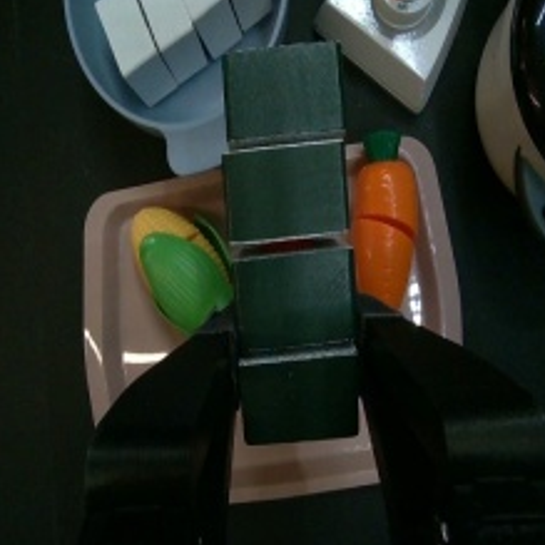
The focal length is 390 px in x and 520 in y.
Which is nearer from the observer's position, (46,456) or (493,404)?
(493,404)

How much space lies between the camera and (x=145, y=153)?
0.260m

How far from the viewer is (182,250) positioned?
217 mm

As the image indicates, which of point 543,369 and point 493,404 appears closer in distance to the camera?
point 493,404

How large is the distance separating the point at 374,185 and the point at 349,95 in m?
0.070

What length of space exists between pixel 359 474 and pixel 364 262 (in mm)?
100

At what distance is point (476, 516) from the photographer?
0.227 ft

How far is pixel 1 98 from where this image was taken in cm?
26.7

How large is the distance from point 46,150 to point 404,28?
0.237 m

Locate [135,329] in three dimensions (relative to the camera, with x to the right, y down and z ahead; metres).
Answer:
(-0.088, 0.027, 0.251)

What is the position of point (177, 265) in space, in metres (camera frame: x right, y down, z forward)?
(-0.052, -0.003, 0.215)

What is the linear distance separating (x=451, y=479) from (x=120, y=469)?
0.200 feet

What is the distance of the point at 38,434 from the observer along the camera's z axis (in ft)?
0.831

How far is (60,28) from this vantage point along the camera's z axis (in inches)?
10.53

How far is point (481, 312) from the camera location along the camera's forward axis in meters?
0.242

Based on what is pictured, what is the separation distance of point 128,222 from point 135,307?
0.041 metres

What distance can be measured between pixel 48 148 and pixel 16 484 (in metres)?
0.166

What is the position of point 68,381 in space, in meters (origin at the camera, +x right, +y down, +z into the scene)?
(-0.132, 0.053, 0.254)

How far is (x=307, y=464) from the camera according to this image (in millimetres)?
239

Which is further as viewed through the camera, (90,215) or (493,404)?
(90,215)

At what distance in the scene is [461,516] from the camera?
70 millimetres
